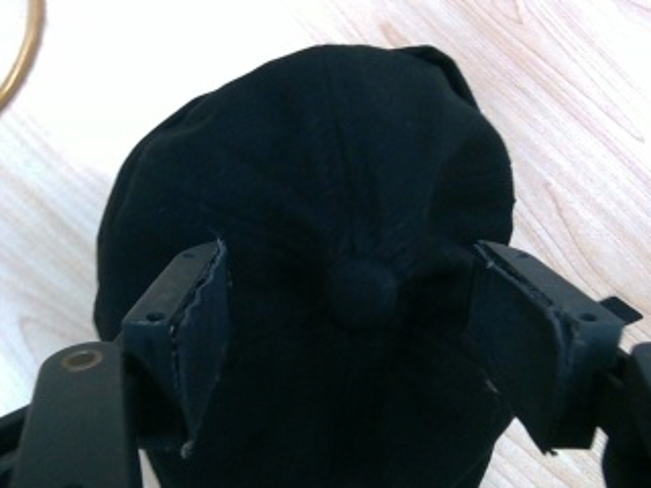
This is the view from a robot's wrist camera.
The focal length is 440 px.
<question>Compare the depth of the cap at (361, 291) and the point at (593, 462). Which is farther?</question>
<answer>point at (593, 462)</answer>
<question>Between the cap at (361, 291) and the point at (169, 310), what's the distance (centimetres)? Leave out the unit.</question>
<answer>4.5</answer>
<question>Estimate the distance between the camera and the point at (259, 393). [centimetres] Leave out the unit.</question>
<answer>11.0</answer>
